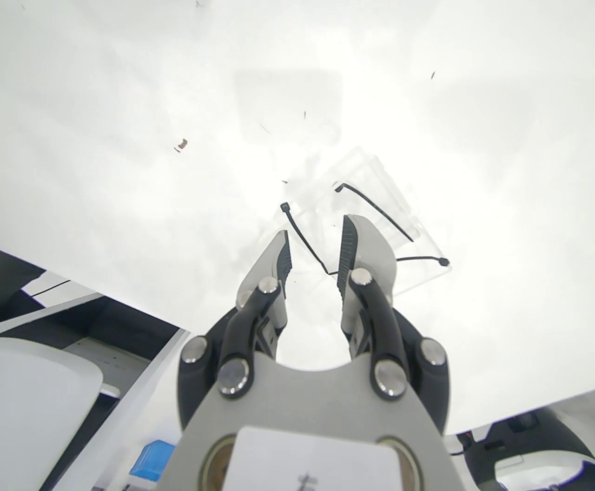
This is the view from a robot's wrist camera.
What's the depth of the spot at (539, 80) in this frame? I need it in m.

Approx. 0.120 meters

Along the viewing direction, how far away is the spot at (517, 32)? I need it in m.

Approx. 0.111 meters

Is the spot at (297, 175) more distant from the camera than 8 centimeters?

Yes

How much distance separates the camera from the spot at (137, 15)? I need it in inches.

Approx. 4.6 inches

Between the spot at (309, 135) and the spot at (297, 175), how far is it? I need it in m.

Approx. 0.029 meters

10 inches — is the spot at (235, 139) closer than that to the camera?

Yes

